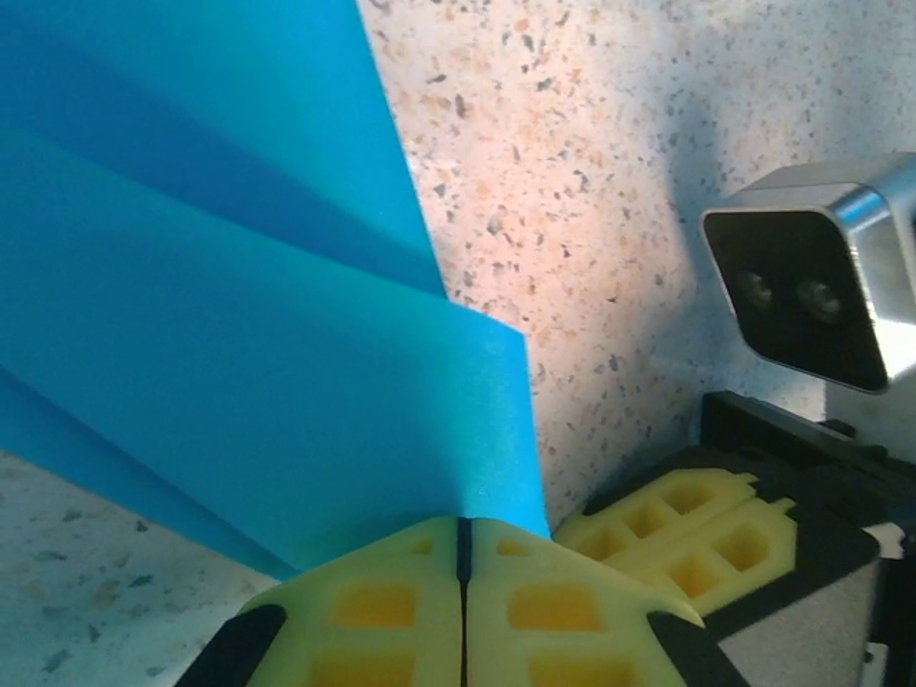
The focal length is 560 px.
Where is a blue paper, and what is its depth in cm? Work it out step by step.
Pixel: (332, 407)
Opposite edges: (205, 507), (306, 253)
Apparent span = sqrt((306 - 205)^2 + (507 - 253)^2) = 273 px
Real span: about 3.8 cm
Distance from the camera = focal length * real span / apparent span = 560 * 3.8 / 273 = 7.8 cm
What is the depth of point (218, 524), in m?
0.080
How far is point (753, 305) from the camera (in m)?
0.132
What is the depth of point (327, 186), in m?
0.081
